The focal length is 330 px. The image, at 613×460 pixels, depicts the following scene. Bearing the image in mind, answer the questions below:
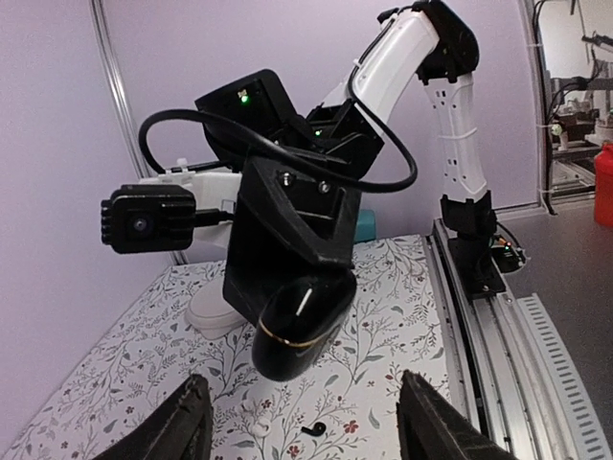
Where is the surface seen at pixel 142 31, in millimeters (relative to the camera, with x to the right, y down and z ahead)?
(-428, -516, 688)

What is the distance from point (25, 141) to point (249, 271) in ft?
2.18

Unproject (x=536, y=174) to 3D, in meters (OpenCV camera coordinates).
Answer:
(0.559, -0.122, 0.643)

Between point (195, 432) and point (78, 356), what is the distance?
69.7 centimetres

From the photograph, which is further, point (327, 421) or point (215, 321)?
point (215, 321)

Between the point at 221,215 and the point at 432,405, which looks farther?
the point at 221,215

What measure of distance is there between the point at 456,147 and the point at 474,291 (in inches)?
9.09

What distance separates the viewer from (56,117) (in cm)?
57.6

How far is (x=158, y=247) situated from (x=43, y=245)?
580 millimetres

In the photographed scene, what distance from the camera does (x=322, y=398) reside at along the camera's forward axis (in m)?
0.39

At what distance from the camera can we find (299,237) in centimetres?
12.8

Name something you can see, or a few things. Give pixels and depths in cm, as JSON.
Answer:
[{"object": "charging case", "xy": [297, 331], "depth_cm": 10.5}]

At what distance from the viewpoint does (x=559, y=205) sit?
2.069 ft

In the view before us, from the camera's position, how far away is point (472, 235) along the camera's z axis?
495mm

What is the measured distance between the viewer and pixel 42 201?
538 millimetres

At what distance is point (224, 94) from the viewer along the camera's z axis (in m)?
0.23

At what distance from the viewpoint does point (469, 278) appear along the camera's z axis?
1.659ft

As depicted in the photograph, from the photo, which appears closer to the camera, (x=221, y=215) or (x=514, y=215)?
(x=221, y=215)
